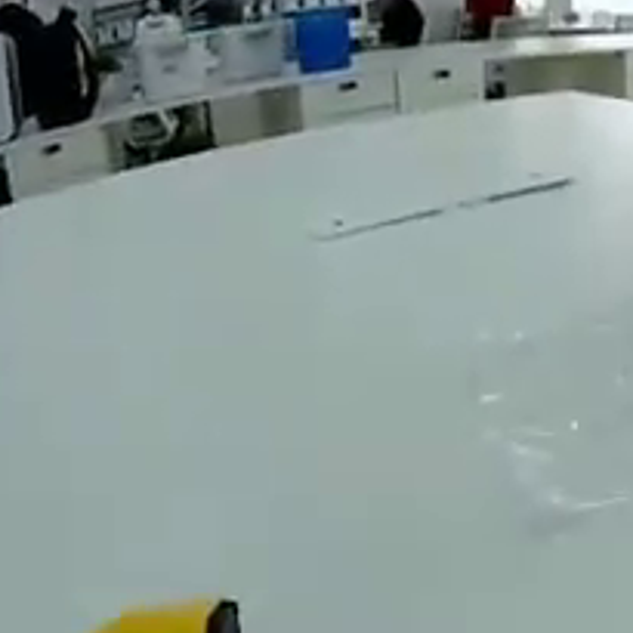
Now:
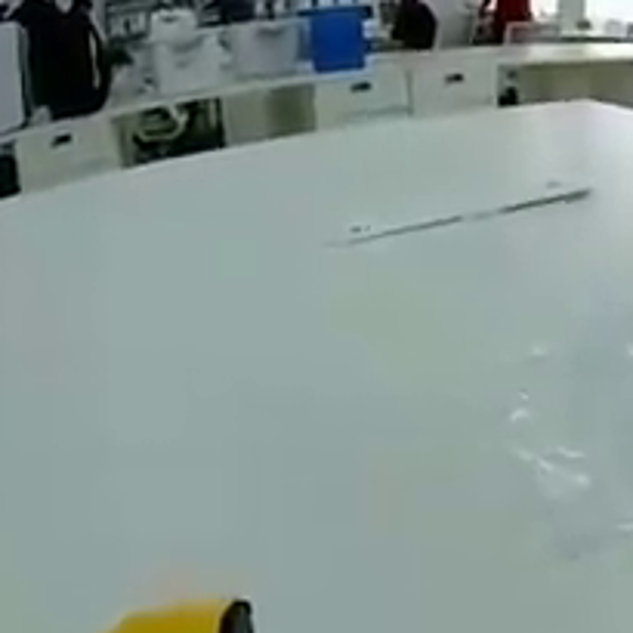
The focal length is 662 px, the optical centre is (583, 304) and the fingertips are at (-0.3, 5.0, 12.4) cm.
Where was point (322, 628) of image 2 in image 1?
[310, 629]
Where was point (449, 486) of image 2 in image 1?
[432, 475]
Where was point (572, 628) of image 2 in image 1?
[555, 614]
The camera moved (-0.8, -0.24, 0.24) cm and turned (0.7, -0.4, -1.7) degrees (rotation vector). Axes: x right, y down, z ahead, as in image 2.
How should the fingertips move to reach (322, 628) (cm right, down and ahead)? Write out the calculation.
Same point in image 1: (310, 629)
Lens distortion: too large to triangulate
Depth by eye ≈ 21.1 cm
Right of the camera ≈ -9.7 cm
Down from the camera ≈ 12.1 cm
From the fingertips = (right, down, depth) − fingertips = (-9.7, 12.1, 21.1) − (-0.3, 5.0, 12.4) = (-9.4, 7.1, 8.7) cm
Would closing now pinch that exact spot? no
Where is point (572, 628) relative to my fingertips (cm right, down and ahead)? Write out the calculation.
Same point in image 1: (555, 614)
Lens distortion: too large to triangulate
Depth by eye ≈ 22.2 cm
Right of the camera ≈ -0.4 cm
Down from the camera ≈ 11.9 cm
From the fingertips = (right, down, depth) − fingertips = (-0.4, 11.9, 22.2) − (-0.3, 5.0, 12.4) = (-0.1, 6.9, 9.8) cm
Would closing now pinch that exact spot? no
